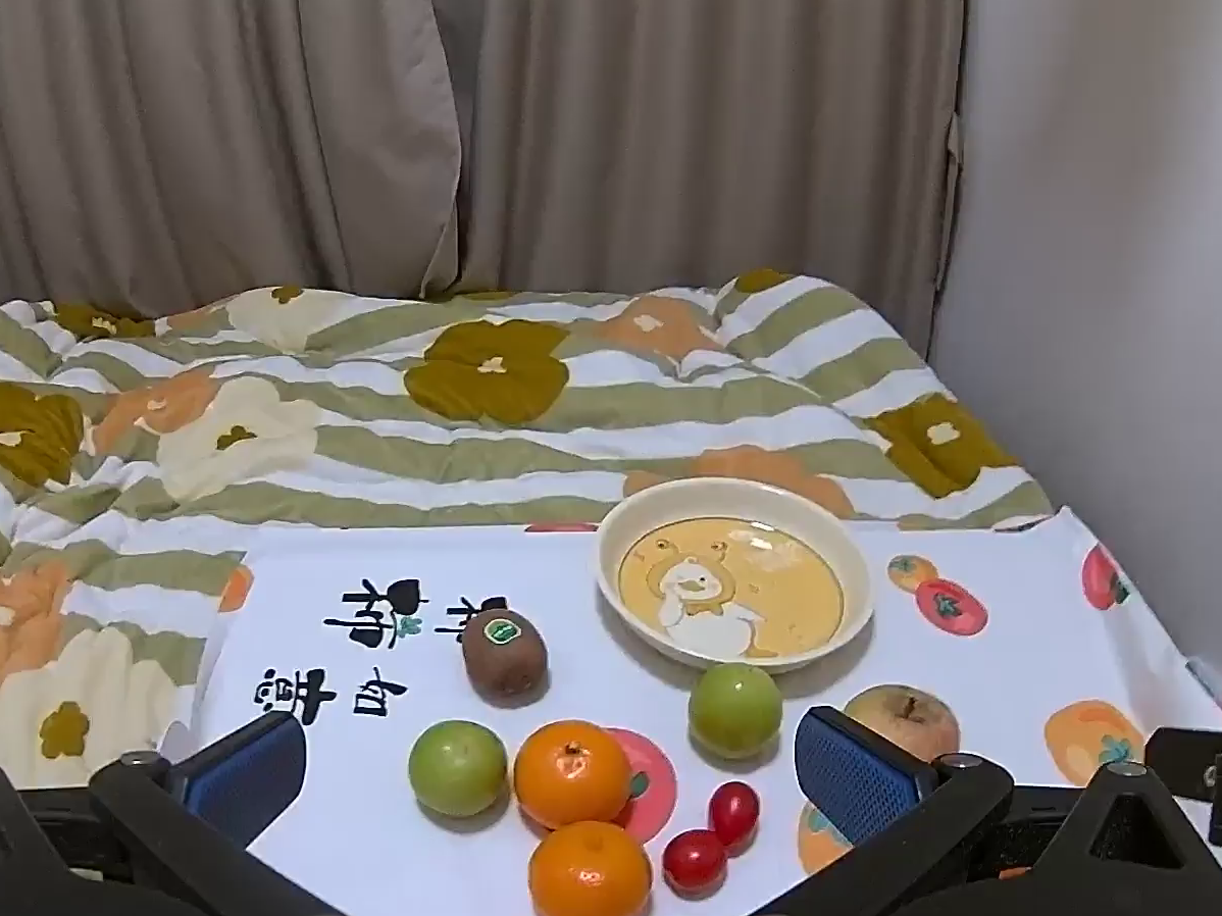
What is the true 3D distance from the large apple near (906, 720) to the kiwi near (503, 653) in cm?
23.4 cm
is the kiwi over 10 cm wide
No
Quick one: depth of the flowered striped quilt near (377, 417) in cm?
108.6 cm
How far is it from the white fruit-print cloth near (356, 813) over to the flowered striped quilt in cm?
78.0 cm
